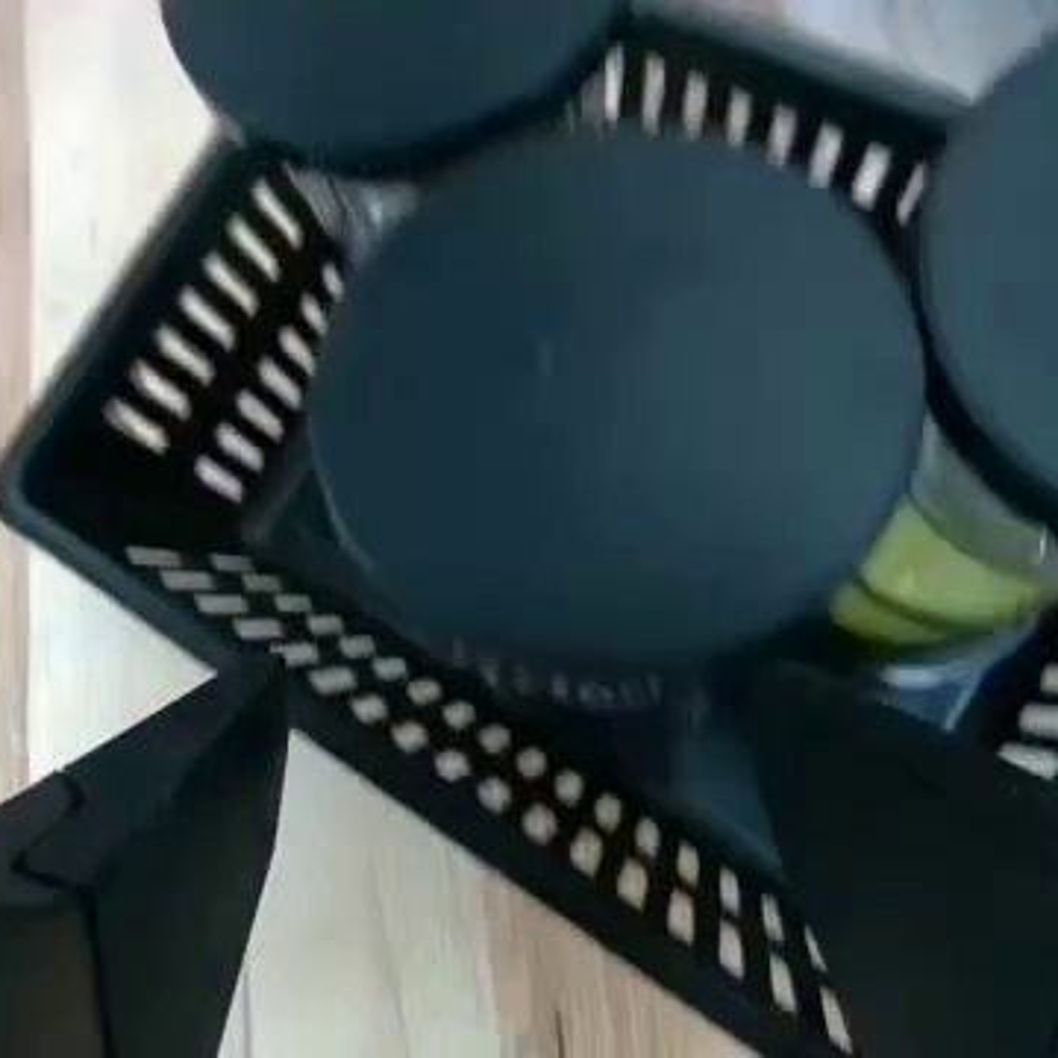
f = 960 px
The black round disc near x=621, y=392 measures 1.8 in across.
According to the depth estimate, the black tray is 6.1 in from the camera.
